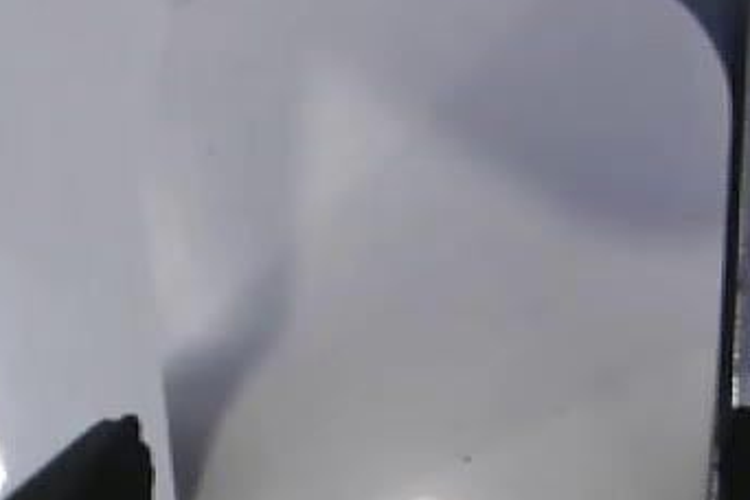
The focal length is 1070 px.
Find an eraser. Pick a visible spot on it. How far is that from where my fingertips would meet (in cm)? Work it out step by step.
Where the fingertips would meet: pixel (431, 481), depth ≈ 12.1 cm
Eraser: pixel (439, 406), depth ≈ 12.5 cm
Forward = object depth - fingertip depth = 12.5 - 12.1 = 0.4 cm
Right of the fingertips ≈ 0.1 cm
Down from the fingertips ≈ -0.8 cm
Total distance = √(forward² + right² + down²) = √(0.4² + 0.1² + (-0.8)²) = 0.9 cm
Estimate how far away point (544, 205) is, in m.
0.116
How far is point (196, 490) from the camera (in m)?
0.132
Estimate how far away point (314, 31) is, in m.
0.114
